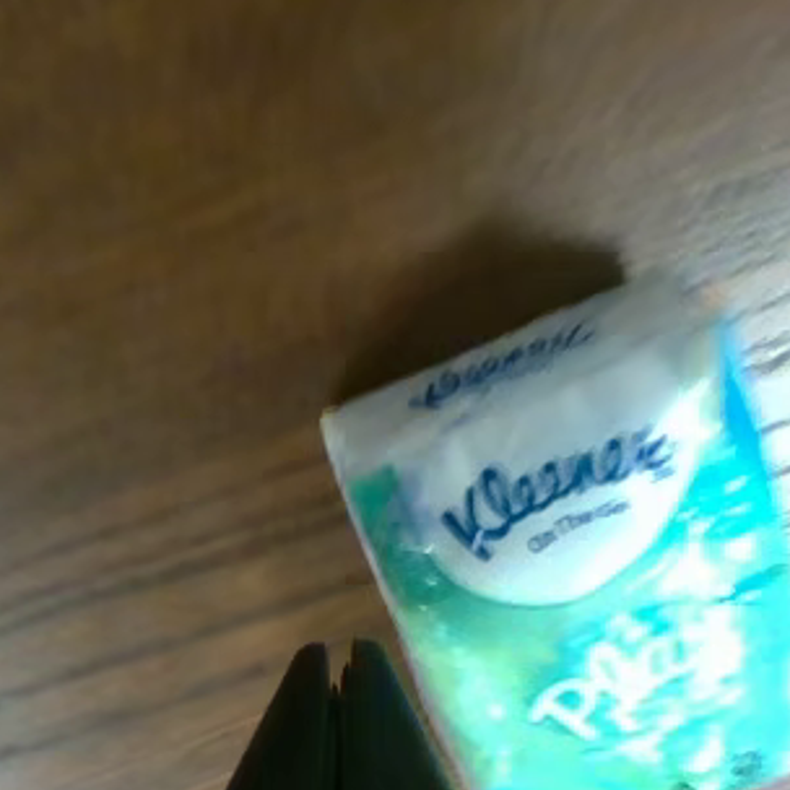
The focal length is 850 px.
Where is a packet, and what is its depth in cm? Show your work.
Pixel: (549, 469)
Opposite edges: (406, 649), (774, 506)
Size in the image = √((774 - 406)² + (649 - 506)²) = 395 px
Real size ≈ 5.0 cm
Depth = focal length · real size / size in the image = 850 · 5.0 / 395 = 10.8 cm
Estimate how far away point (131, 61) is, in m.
0.106
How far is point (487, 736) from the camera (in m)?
0.111
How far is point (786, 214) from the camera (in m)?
0.125
